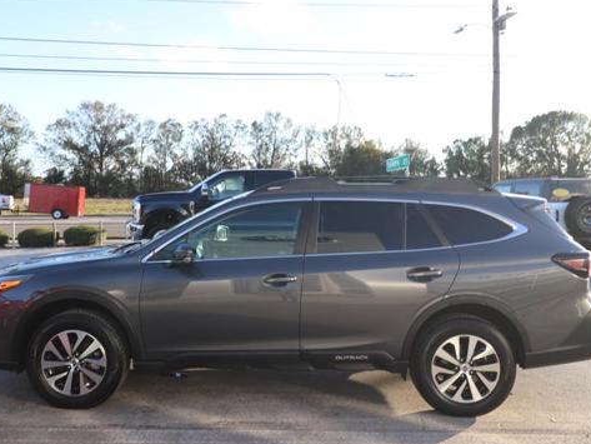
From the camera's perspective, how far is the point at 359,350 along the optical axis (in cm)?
437

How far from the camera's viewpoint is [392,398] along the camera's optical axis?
4845 mm

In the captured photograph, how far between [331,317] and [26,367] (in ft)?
7.88

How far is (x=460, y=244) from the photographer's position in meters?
4.46

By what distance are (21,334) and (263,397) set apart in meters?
2.00

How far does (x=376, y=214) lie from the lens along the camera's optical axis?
4.53m

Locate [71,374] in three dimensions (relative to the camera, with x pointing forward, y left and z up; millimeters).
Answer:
(4334, 1725, -1176)

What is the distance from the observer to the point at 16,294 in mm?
4307

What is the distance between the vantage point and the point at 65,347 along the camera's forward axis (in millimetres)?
4317

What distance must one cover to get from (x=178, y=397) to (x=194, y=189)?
9.10 metres

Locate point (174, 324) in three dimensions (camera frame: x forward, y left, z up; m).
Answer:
(4.29, 0.92, -0.78)

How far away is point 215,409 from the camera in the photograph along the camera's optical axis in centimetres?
451

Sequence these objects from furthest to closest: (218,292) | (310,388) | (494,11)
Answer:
(494,11) → (310,388) → (218,292)

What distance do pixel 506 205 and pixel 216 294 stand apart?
240 cm

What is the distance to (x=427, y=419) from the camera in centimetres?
441

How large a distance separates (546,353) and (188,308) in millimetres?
2731

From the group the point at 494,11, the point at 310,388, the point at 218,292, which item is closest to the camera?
the point at 218,292

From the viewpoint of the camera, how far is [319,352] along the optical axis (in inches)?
171

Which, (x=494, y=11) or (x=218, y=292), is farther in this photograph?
(x=494, y=11)

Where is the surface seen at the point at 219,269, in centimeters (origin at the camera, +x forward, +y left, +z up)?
(433, 58, -36)

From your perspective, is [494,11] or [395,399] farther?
[494,11]

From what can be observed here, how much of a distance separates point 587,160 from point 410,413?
86.7m

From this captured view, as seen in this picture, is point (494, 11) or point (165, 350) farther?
point (494, 11)
